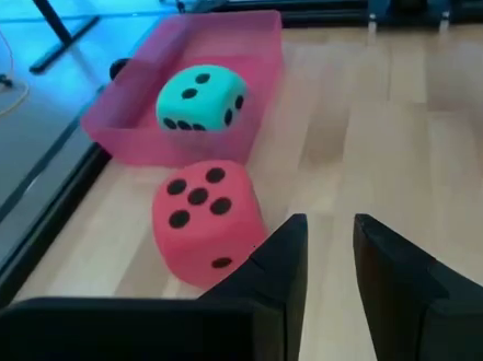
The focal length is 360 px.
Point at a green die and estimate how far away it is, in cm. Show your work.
Position in the image: (200, 94)
Edge pixels: (158, 97), (244, 97)
Apparent span = 244 - 158 = 86 px
Real span ~ 9.0 cm
Depth = focal length * real span / apparent span = 360 * 9.0 / 86 = 37.7 cm
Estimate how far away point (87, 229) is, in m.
0.377
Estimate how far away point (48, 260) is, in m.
0.359
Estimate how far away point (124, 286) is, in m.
0.326
